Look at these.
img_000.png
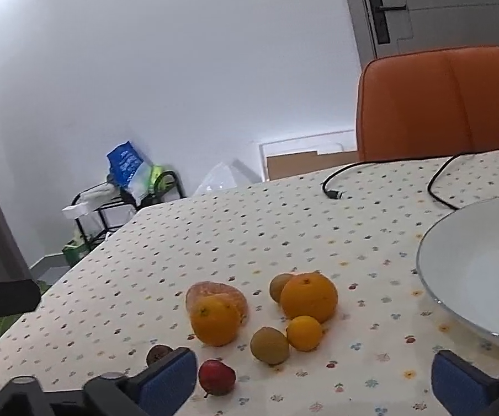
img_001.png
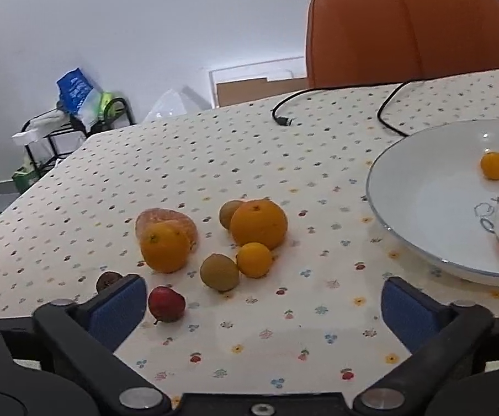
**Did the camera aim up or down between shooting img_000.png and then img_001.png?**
Down.

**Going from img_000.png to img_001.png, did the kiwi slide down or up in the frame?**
Up.

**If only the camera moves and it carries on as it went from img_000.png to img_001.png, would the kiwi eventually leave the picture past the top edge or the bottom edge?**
The top edge.

